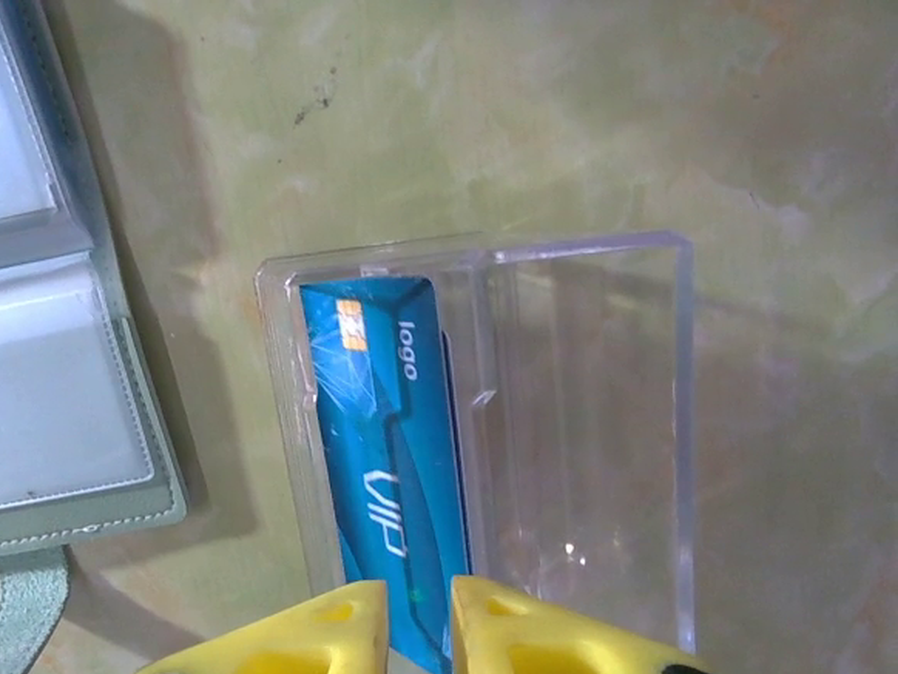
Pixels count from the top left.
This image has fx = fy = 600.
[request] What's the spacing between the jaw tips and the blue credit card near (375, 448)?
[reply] 4.5 cm.
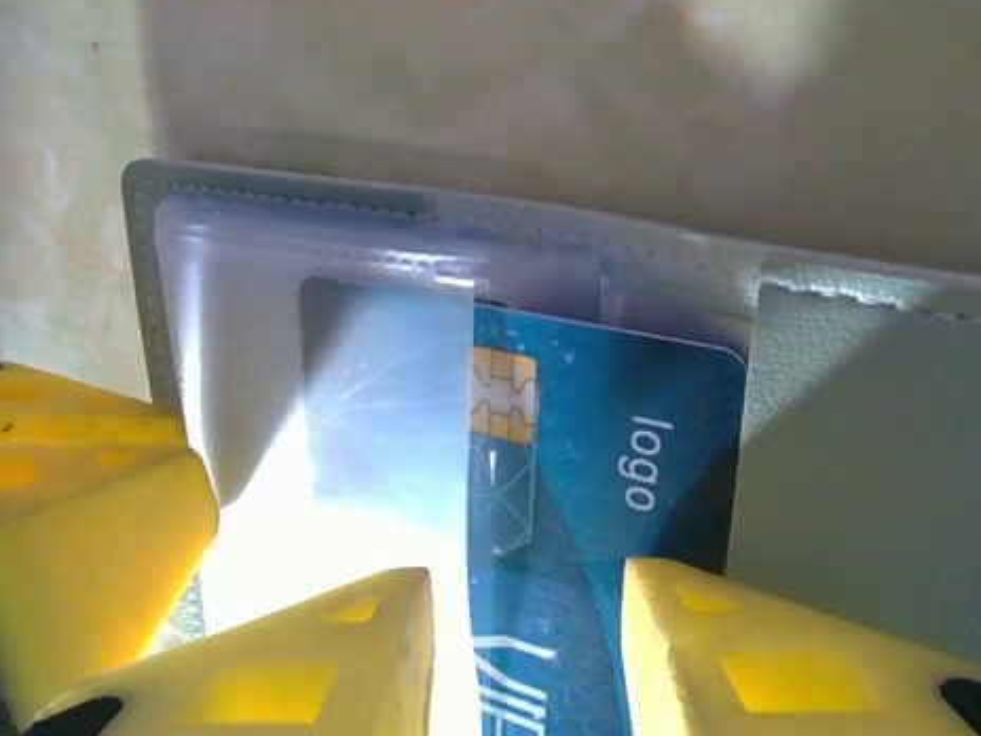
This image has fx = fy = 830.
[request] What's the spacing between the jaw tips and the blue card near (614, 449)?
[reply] 2.1 cm.
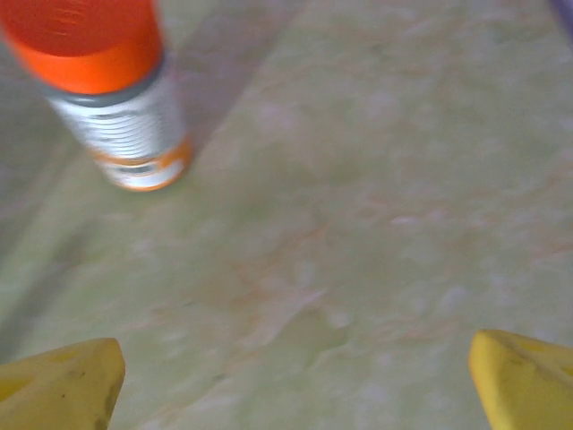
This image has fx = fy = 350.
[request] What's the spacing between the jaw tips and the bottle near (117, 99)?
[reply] 11.2 cm.
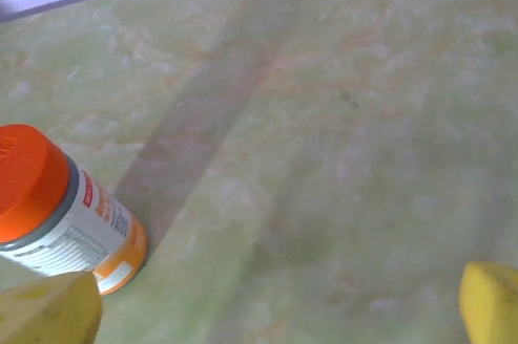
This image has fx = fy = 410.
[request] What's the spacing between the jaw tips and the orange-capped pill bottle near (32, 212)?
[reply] 12.7 cm.
